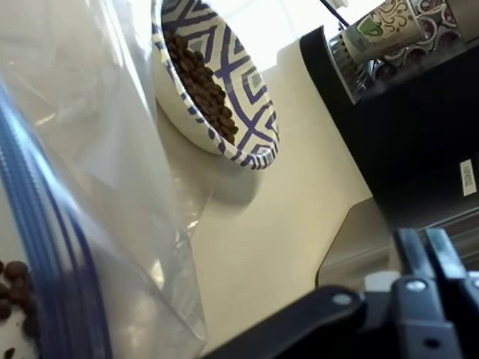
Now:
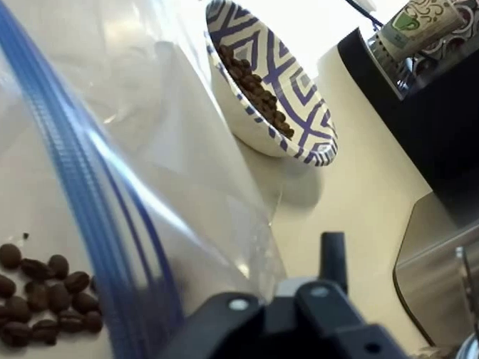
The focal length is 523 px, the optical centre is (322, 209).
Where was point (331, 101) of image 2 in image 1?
[283, 99]
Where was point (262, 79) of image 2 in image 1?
[214, 73]
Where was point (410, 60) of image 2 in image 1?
[373, 62]
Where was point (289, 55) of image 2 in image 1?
[244, 53]
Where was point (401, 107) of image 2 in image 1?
[353, 111]
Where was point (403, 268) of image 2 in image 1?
[328, 271]
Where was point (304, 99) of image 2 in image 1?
[252, 98]
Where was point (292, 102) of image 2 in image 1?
[241, 99]
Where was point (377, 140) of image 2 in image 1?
[324, 141]
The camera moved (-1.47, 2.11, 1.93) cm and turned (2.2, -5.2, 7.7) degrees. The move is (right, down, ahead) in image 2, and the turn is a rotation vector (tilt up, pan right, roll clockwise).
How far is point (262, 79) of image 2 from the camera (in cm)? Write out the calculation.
Same point in image 1: (214, 73)
Lens distortion: small
Without the rotation = (214, 73) rotated by (-2.2, 5.2, -7.7) degrees = (248, 108)
Parallax in y = 108 − 79 = 29 px
Pixels from centre = 108 − 209 = -101 px
Depth = (focal length × move down − pixels from centre × move ahead) ÷ parallax = (523 × 2.11 − (-101) × 1.93) ÷ 29 = (1103.53 − (-194.93)) ÷ 29 = 1298.46 ÷ 29 = 44.8 cm
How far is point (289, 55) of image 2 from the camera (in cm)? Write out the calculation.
Same point in image 1: (244, 53)
Lens distortion: small
Without the rotation = (244, 53) rotated by (-2.2, 5.2, -7.7) degrees = (274, 85)
Parallax in y = 85 − 55 = 30 px
Pixels from centre = 85 − 209 = -124 px
Depth = (focal length × move down − pixels from centre × move ahead) ÷ parallax = (523 × 2.11 − (-124) × 1.93) ÷ 30 = (1103.53 − (-239.32)) ÷ 30 = 1342.85 ÷ 30 = 44.8 cm
